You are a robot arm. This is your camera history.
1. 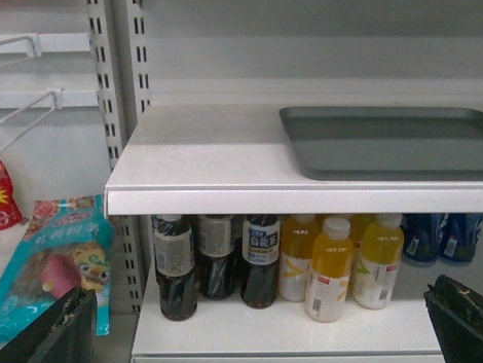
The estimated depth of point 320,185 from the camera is 51 centimeters.
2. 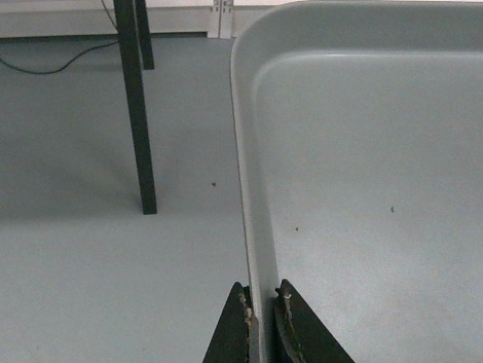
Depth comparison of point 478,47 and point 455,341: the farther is point 478,47.
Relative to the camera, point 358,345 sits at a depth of 10 centimeters.
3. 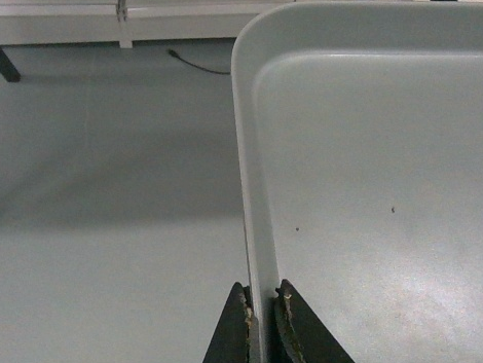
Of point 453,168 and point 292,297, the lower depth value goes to point 292,297.
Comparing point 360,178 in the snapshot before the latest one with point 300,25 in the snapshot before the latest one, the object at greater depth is point 300,25 in the snapshot before the latest one.
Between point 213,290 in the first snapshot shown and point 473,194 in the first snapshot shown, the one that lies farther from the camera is point 213,290 in the first snapshot shown.
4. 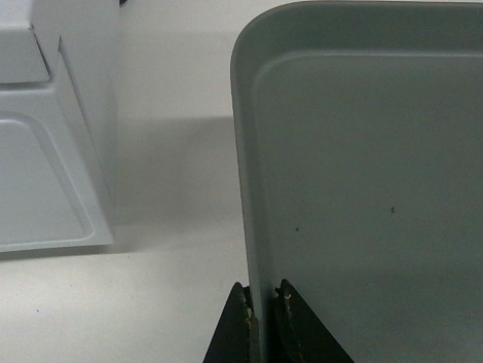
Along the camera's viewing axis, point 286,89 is 15 centimeters out.
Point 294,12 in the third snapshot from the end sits 15 centimeters from the camera.
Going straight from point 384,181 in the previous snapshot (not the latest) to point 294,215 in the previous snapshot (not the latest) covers 3 centimeters.
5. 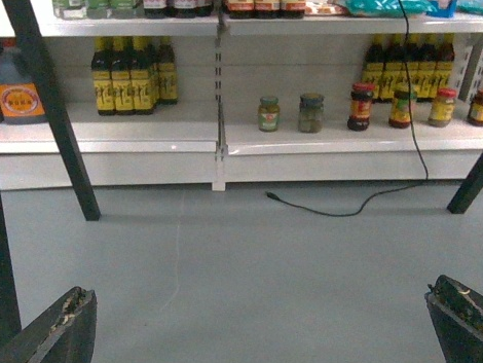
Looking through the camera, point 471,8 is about 126 centimeters away.
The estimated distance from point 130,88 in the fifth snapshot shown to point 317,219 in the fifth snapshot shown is 72 centimeters.
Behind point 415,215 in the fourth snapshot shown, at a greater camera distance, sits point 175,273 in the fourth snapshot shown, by 6 centimeters.
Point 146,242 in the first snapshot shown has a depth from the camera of 93 centimeters.
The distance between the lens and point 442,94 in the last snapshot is 130 centimeters.
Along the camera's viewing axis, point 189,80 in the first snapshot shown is 80 centimeters out.
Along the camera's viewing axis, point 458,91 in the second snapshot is 16 centimeters out.
